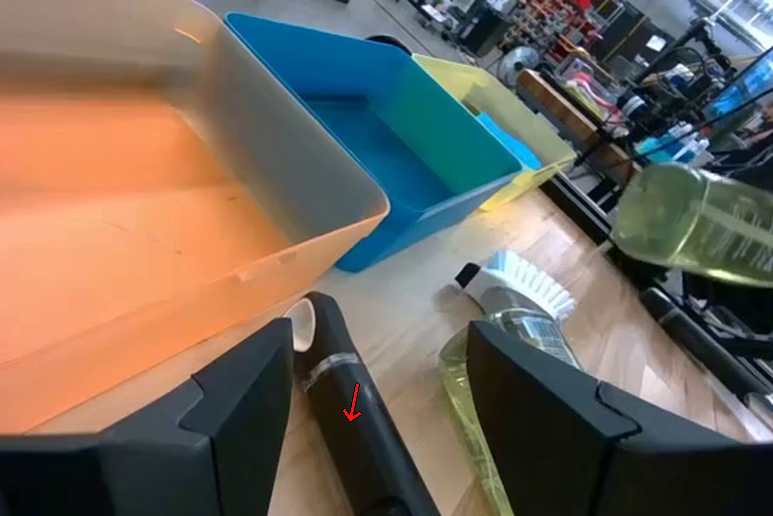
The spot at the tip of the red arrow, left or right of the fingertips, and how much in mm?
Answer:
Left by 8 mm
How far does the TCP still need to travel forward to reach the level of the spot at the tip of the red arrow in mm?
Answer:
Around 69 mm
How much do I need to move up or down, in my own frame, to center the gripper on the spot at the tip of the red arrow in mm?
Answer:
Down by 76 mm
